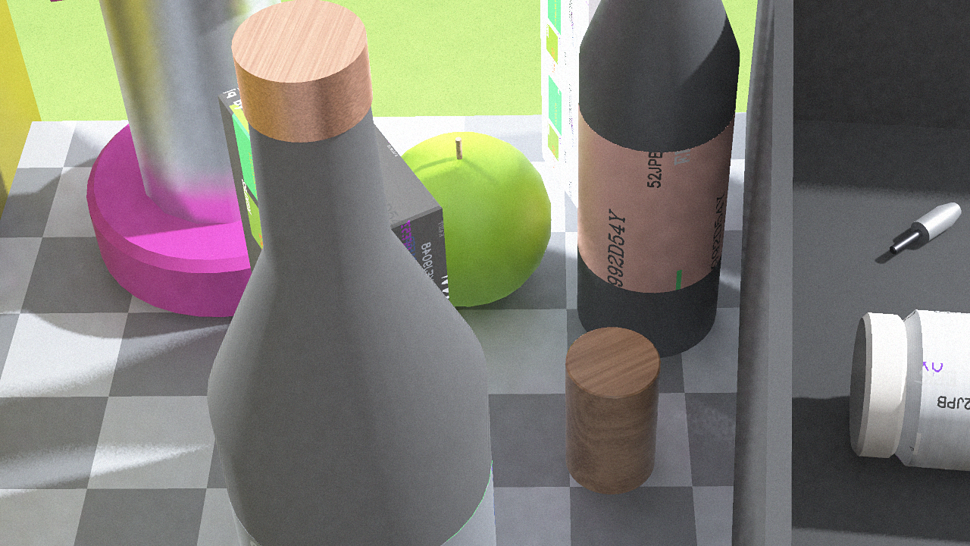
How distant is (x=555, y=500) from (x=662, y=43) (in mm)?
183

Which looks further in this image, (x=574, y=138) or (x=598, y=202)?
(x=574, y=138)

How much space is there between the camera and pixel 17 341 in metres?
0.721

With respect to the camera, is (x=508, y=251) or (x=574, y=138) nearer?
(x=508, y=251)

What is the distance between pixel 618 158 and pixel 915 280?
17.3 centimetres

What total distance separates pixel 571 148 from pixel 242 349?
1.133 feet

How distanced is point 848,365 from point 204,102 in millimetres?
284

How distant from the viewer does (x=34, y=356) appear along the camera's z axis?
0.714 metres

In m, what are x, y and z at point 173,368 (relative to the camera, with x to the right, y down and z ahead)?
(-0.132, 0.040, 0.707)

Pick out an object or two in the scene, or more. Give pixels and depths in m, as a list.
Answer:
- bottle [340,323]: 0.408 m
- cylinder [611,409]: 0.615 m

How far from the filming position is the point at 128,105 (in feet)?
2.269

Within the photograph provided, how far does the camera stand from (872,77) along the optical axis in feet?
2.550

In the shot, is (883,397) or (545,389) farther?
(545,389)

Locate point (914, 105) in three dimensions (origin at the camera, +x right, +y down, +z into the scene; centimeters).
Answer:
(20.2, -7.9, 78.5)

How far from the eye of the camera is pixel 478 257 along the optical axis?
0.681m

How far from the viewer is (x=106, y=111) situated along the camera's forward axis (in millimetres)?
2231

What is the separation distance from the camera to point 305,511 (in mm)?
434

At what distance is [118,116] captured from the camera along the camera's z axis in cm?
222.2
